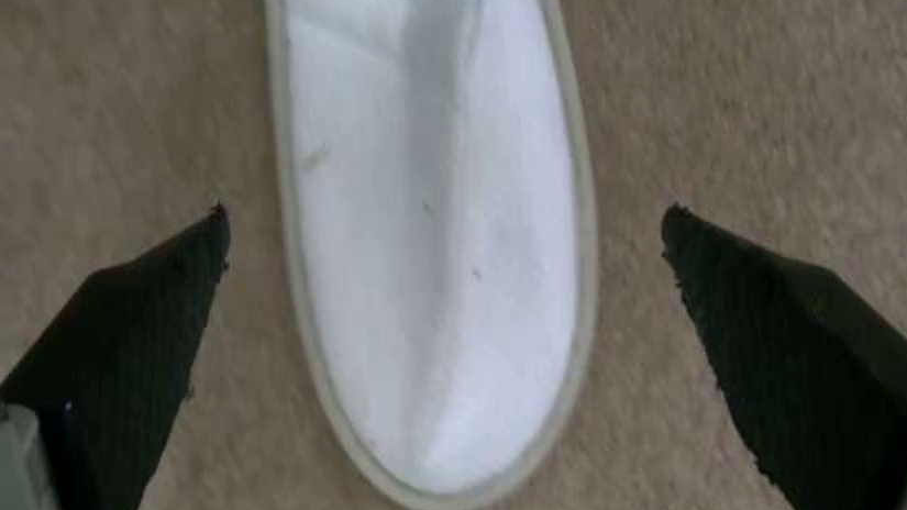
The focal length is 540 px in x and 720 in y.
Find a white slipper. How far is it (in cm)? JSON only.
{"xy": [439, 196], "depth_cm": 20.1}
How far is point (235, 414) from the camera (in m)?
0.213
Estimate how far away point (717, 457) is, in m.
0.210
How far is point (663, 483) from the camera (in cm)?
21.1
